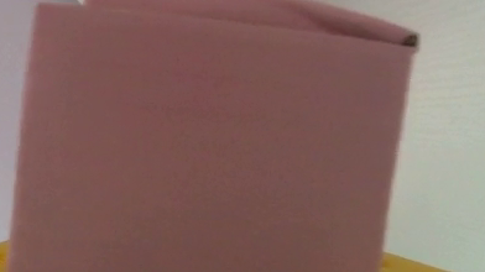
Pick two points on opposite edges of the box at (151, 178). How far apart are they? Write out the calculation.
Actual size ≈ 4.6 cm
Edge pixels: (19, 160), (388, 211)
Size in the image = √((388 - 19)² + (211 - 160)²) = 373 px
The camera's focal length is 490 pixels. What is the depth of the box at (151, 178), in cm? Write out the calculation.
Distance from the camera = focal length · actual size / size in the image = 490 · 4.6 / 373 = 6.0 cm
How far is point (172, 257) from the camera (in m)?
0.059
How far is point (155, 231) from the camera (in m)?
0.059
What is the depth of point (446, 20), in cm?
18.5
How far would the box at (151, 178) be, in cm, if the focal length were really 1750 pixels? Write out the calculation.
Distance from the camera = focal length · actual size / size in the image = 1750 · 4.6 / 373 = 21.6 cm
